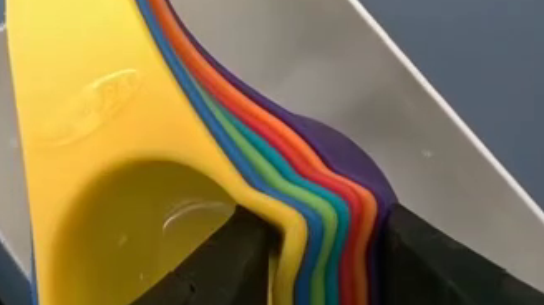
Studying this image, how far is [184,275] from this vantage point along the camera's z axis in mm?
74

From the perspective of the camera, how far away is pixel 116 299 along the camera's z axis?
0.138 meters

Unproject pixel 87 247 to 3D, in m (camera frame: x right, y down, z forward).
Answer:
(-0.046, 0.024, 0.135)

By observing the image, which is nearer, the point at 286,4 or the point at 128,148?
the point at 128,148

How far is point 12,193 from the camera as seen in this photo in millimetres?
224

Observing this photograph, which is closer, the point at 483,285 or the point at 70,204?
the point at 483,285

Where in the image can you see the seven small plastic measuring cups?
(219, 188)

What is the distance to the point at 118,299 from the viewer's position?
0.454 feet

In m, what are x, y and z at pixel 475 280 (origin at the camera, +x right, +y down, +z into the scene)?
(0.027, 0.017, 0.072)

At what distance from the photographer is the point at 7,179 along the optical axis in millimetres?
223

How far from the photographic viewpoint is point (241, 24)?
222mm

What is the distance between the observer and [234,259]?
0.079m

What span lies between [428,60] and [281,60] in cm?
5.9

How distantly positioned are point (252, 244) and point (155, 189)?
0.180ft

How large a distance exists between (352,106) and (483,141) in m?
0.052

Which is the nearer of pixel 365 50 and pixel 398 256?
pixel 398 256

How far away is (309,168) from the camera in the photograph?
0.385ft

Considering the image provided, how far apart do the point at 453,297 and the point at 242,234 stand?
0.114ft
